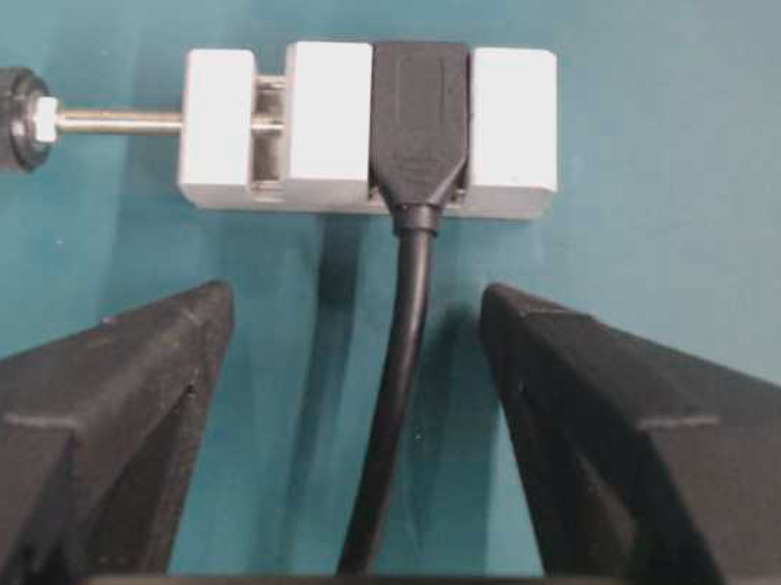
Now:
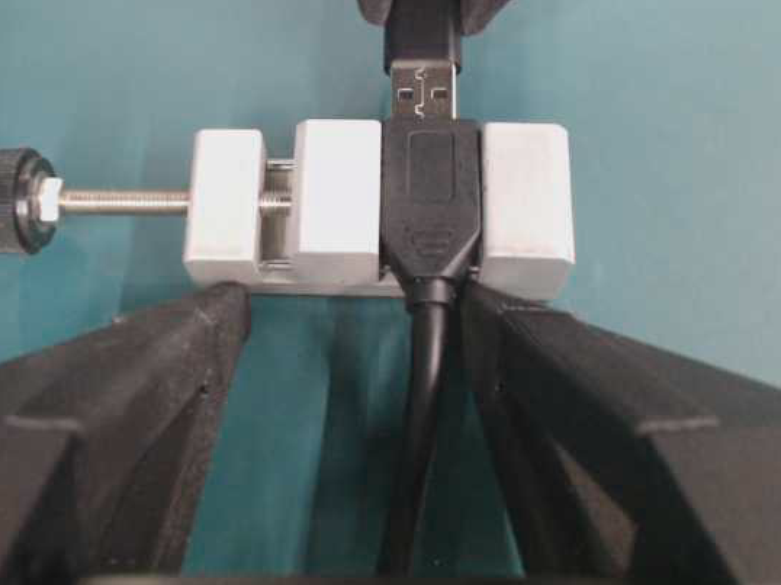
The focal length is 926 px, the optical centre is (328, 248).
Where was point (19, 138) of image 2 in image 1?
[10, 47]
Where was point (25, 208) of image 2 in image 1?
[21, 128]
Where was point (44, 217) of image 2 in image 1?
[40, 136]
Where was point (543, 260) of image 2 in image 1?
[526, 188]
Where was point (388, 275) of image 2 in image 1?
[376, 196]
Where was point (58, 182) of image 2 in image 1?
[53, 101]
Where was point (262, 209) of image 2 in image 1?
[254, 131]
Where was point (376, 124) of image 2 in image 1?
[367, 47]
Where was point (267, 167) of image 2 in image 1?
[259, 86]
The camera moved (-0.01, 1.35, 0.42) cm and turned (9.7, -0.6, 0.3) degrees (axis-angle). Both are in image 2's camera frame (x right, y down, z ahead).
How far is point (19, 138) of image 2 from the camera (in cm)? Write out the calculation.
In image 1: (10, 47)
Lens distortion: small
Without the rotation = (10, 47) rotated by (-9.7, 0.6, -0.3) degrees = (27, 209)
Parallax in y = 209 - 138 = 71 px
Pixels from centre = 209 - 248 = -39 px
Depth = (focal length * move down - pixels from centre * move ahead) / parallax = (926 * 1.35 - (-39) * 0.42) / 71 = (1250.1 - (-16.38)) / 71 = 1266.48 / 71 = 17.8 cm
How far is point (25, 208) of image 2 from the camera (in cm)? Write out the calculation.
In image 1: (21, 128)
Lens distortion: small
Without the rotation = (21, 128) rotated by (-9.7, 0.6, -0.3) degrees = (34, 287)
Parallax in y = 287 - 208 = 79 px
Pixels from centre = 287 - 248 = 39 px
Depth = (focal length * move down - pixels from centre * move ahead) / parallax = (926 * 1.35 - 39 * 0.42) / 79 = (1250.1 - 16.38) / 79 = 1233.72 / 79 = 15.6 cm
